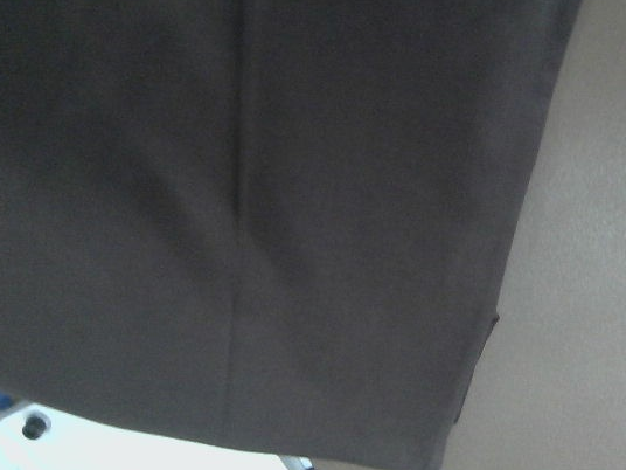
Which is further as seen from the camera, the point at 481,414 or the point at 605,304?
the point at 481,414

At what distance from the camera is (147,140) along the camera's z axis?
0.239 m

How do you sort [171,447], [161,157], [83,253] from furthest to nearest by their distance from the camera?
[171,447]
[83,253]
[161,157]

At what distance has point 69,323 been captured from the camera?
27.7cm

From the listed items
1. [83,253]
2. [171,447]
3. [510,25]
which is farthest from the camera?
[171,447]

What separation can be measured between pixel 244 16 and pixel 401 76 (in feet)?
0.225

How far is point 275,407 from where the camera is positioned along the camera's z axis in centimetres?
28.3

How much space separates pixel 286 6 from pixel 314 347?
0.526ft

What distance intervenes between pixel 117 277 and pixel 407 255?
140 millimetres

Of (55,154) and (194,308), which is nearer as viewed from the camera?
(55,154)

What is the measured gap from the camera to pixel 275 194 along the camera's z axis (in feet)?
0.797

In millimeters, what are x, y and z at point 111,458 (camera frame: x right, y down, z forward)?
(-116, 129, 318)

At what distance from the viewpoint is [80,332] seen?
279 millimetres

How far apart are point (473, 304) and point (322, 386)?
89 mm

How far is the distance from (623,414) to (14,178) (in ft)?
1.035

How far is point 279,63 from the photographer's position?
0.224 m

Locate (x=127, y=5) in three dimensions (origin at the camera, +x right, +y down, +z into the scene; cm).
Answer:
(-7.6, -9.4, 22.1)

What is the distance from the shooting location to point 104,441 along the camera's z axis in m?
0.314

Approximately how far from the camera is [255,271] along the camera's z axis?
0.259m

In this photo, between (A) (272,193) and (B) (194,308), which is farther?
(B) (194,308)

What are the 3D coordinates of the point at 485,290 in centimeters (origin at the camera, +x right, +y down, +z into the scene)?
(8.1, 2.6, 25.3)

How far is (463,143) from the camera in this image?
0.749ft

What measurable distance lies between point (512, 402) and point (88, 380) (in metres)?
0.219
